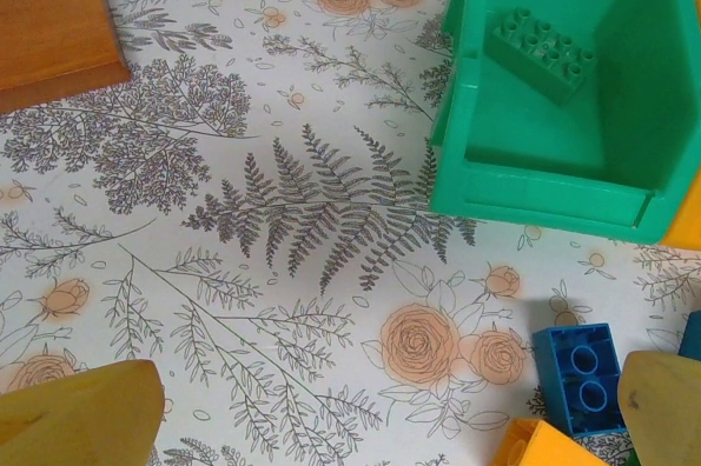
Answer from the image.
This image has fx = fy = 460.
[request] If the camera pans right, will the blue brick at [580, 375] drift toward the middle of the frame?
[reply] yes
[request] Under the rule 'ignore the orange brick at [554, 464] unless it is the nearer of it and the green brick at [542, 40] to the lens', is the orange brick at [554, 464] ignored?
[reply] no
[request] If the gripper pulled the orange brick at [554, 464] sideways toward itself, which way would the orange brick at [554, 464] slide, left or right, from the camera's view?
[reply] left
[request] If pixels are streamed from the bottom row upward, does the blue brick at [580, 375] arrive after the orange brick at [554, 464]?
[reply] yes
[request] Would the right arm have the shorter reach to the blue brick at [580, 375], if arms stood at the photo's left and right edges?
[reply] yes
